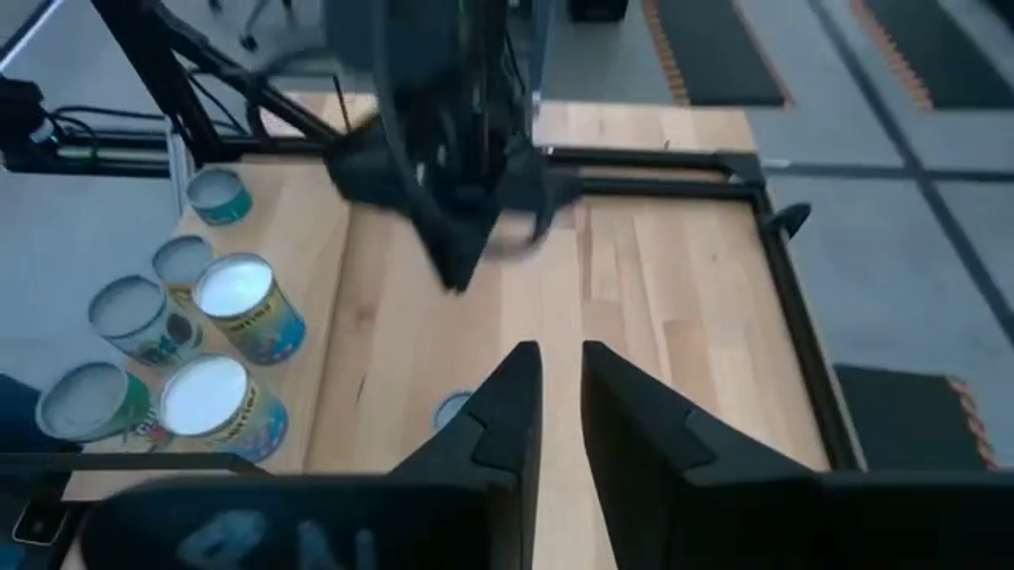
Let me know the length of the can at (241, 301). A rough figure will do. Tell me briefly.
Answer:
My estimate is 4 inches.
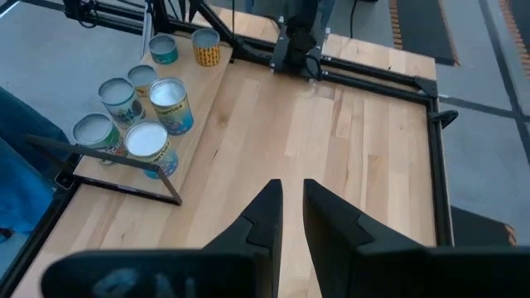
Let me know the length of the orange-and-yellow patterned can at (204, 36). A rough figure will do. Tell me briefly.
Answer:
My estimate is 3 inches.
